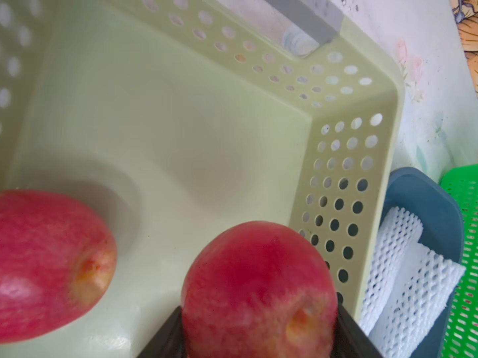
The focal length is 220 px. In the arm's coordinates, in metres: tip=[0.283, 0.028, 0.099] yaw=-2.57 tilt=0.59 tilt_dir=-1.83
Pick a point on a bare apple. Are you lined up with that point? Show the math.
Bare apple: pixel (259, 275)
Where the gripper would land: (261, 318)
Gap right in the picture ≈ -0.010 m
Gap up in the picture ≈ 0.027 m
Picture right, in the arm's axes = (cos(yaw), sin(yaw)) = (cos(-2.57), sin(-2.57)) = (-0.841, -0.541)
Picture up, in the arm's axes = (-sin(yaw), cos(yaw)) = (0.541, -0.841)
Move = gap right · picture right + gap up · picture up = -0.010 · (-0.841, -0.541) + 0.027 · (0.541, -0.841) = (0.023, -0.017) m
New position = tip + move = (0.283, 0.028) + (0.023, -0.017) = (0.306, 0.011) m
Distance to move = √(0.023² + (-0.017)²) = 0.029 m
Lined up (within 0.02 m)? 0.029 ≥ 0.02, so no
